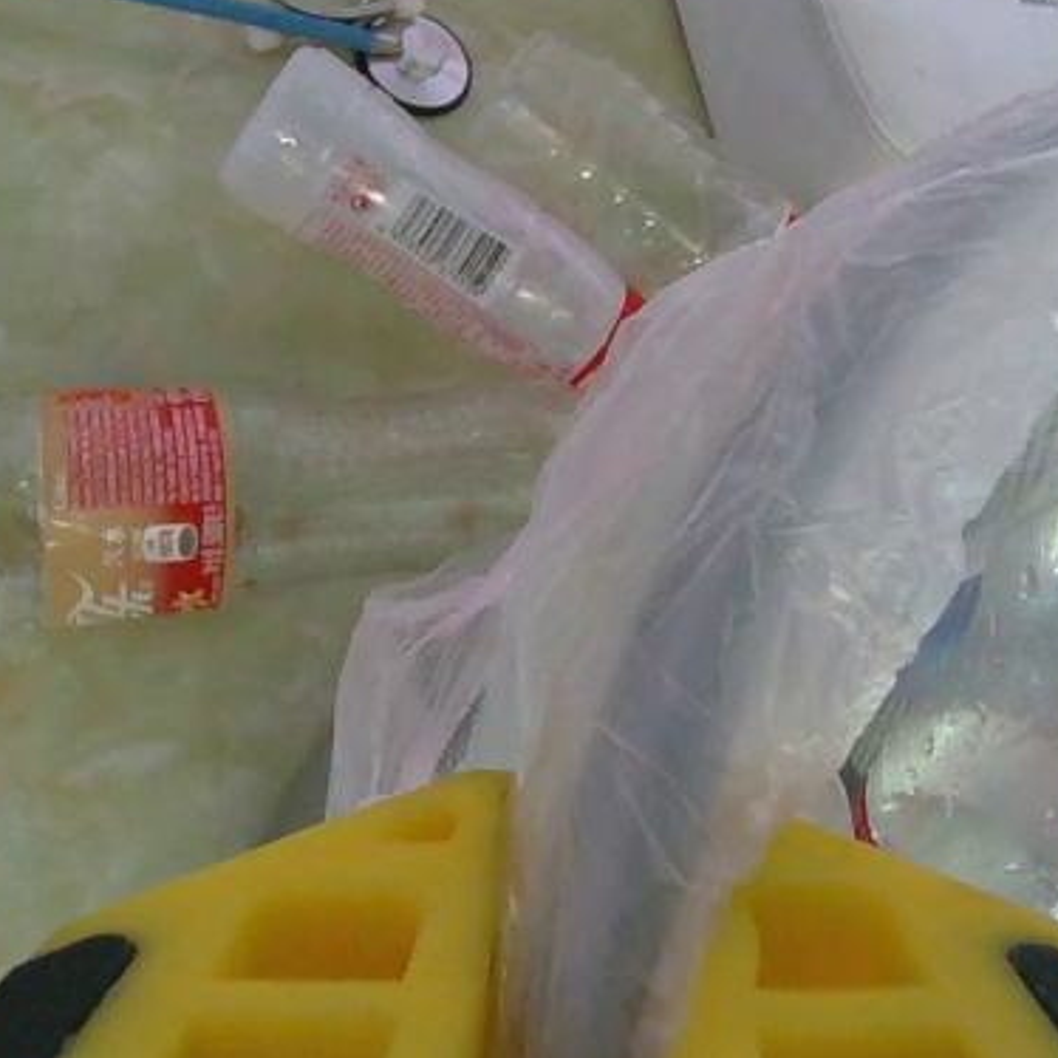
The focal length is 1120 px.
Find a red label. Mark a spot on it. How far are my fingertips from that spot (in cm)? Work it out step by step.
Where the fingertips would meet: pixel (564, 757), depth ≈ 9.5 cm
Red label: pixel (134, 459), depth ≈ 28.1 cm
Ahead = object depth - fingertip depth = 28.1 - 9.5 = 18.6 cm
Right of the fingertips ≈ -10.7 cm
Down from the fingertips ≈ -1.7 cm
Total distance = √(ahead² + right² + down²) = √(18.6² + (-10.7)² + (-1.7)²) = 21.5 cm
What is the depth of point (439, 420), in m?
0.38
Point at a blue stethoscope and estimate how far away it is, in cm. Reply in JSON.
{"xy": [411, 55], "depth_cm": 41.9}
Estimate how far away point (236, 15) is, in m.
0.39
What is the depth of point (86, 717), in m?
0.31
